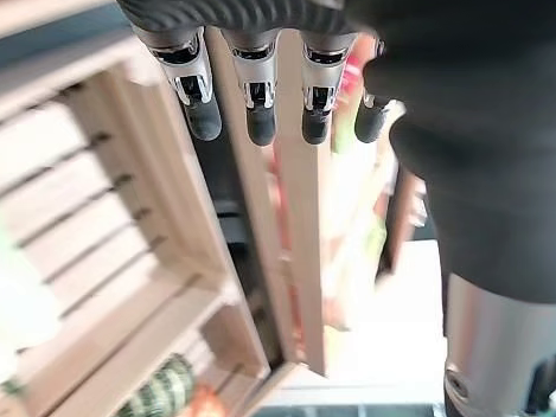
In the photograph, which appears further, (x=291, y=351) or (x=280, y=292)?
(x=291, y=351)

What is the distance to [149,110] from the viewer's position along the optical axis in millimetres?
403

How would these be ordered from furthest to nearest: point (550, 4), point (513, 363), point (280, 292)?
point (280, 292), point (513, 363), point (550, 4)

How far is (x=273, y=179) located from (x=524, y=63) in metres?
0.42

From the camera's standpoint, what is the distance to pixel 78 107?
0.47m

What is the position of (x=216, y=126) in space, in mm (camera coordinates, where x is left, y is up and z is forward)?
(28, 37, 172)

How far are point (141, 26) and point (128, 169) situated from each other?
0.47 m

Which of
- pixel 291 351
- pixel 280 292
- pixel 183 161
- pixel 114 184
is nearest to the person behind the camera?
pixel 183 161

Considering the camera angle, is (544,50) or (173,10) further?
(173,10)

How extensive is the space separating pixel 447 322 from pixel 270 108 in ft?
0.40

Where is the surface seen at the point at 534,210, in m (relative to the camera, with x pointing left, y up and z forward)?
(-0.035, 0.000, 0.051)

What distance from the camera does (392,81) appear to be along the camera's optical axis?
5.7 centimetres

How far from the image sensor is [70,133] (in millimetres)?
481

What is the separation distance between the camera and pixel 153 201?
0.56m

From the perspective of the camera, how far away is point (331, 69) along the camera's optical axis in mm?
143

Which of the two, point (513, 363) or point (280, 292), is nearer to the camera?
point (513, 363)

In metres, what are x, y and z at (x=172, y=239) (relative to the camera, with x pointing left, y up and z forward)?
(0.177, -0.054, 0.625)

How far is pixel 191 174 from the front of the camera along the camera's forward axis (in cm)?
44.8

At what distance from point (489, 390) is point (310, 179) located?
1.206ft

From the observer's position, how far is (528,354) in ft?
0.20

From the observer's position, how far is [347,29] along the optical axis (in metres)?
0.09

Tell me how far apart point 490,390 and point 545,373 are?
0.034ft
